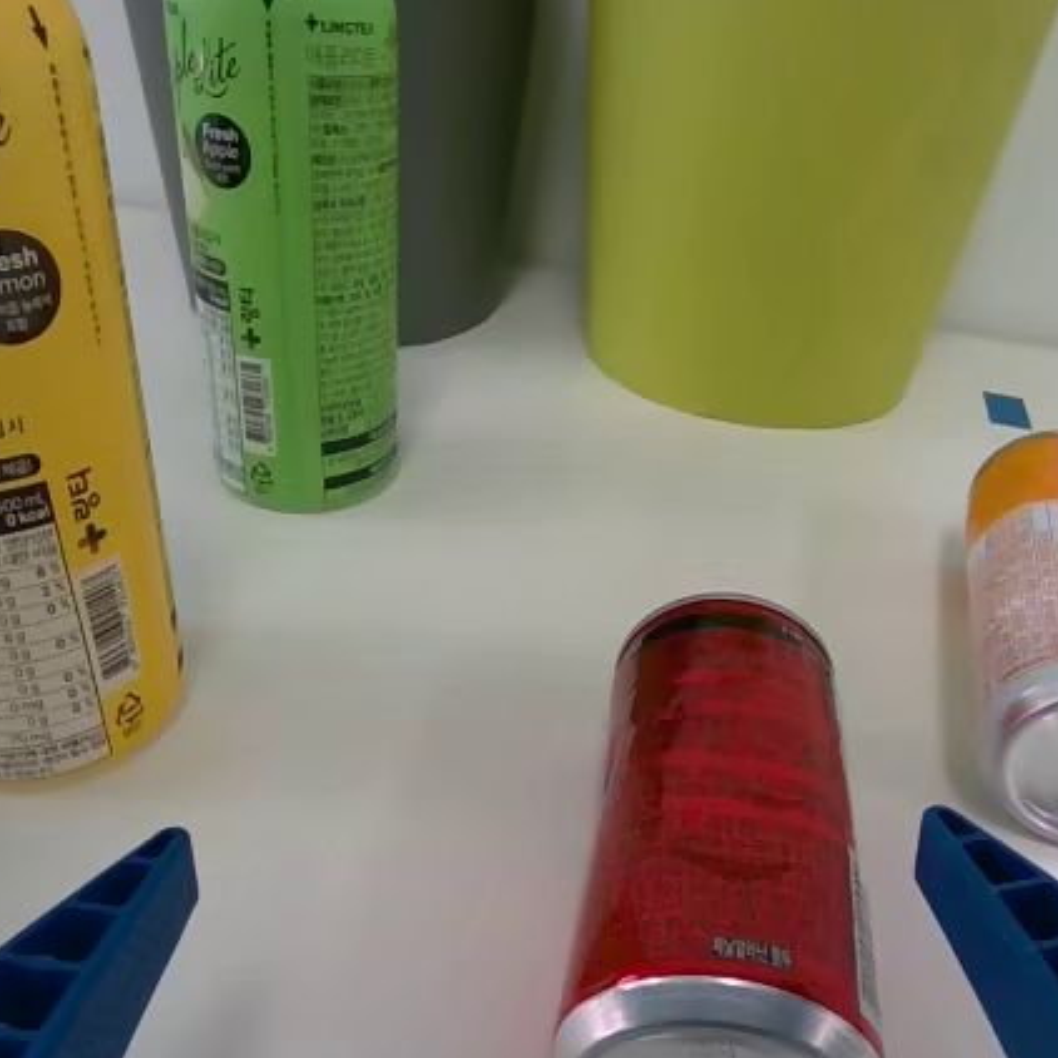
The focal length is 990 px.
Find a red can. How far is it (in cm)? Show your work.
Position in the image: (723, 858)
Endpoints: (590, 865), (865, 910)
Size in the image = √((865 - 590)² + (910 - 865)²) = 279 px
Physical size ≈ 4.7 cm
Depth = focal length · physical size / size in the image = 990 · 4.7 / 279 = 16.7 cm
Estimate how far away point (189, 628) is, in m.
0.278
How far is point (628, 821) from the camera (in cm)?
17.5
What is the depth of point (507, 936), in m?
0.204
